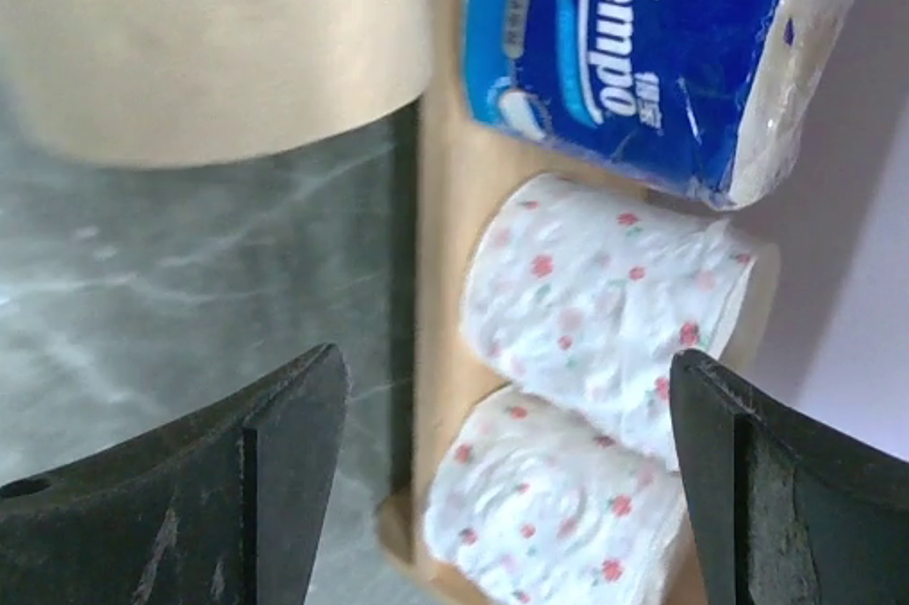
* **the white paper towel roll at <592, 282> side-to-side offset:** Right 2.6 cm
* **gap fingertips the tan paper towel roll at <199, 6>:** 10.1 cm
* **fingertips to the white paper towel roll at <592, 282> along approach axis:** 10.2 cm
